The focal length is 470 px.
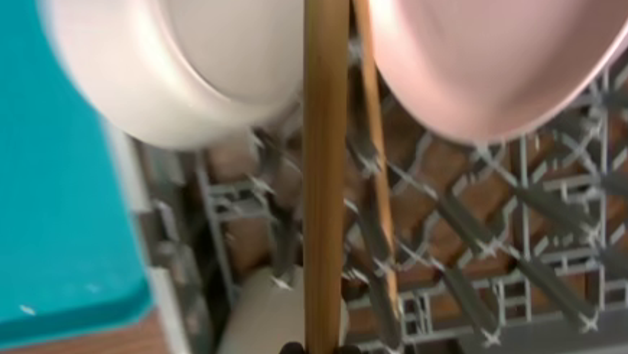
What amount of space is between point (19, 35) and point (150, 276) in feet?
0.591

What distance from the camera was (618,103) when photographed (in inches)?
11.08

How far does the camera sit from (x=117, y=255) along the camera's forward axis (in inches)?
12.88

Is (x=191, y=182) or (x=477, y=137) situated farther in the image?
(x=191, y=182)

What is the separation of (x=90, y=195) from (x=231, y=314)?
127 millimetres

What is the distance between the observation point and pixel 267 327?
0.254 meters

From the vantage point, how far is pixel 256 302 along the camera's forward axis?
27.5 cm

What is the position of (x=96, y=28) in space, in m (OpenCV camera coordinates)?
(-0.079, -0.054, 0.172)

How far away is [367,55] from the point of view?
0.818ft

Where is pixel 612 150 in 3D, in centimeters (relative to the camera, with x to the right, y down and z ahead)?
(19.1, -1.7, 29.6)

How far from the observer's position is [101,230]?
1.057ft

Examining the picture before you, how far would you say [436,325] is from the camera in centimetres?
33.2

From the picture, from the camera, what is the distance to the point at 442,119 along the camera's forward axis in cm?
20.6

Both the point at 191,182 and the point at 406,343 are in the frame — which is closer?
the point at 191,182

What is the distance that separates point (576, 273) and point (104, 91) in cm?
32.0

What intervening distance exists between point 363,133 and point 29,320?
278 mm

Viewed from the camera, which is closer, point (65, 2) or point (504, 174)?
point (65, 2)

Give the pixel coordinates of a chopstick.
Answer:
[324,158]
